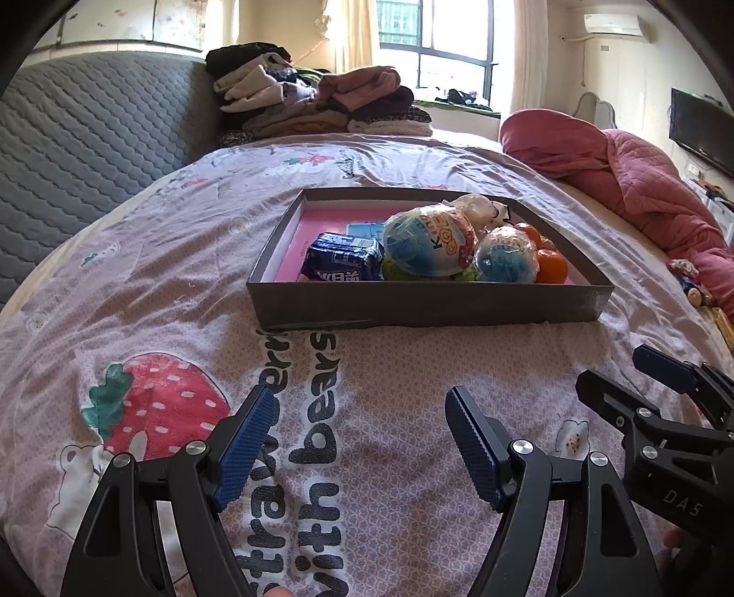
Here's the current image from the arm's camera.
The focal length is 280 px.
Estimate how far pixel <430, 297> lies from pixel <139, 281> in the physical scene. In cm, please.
Best guess: 27.8 cm.
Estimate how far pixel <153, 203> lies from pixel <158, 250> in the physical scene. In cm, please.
Best guess: 25.9 cm.
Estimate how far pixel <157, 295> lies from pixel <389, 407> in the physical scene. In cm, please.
Best guess: 22.8 cm.
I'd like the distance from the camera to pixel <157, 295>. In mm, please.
I'd estimate 214 mm.
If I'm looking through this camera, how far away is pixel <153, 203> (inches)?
Close to 16.5 in.
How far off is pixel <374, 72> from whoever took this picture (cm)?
Approximately 89.5 cm.
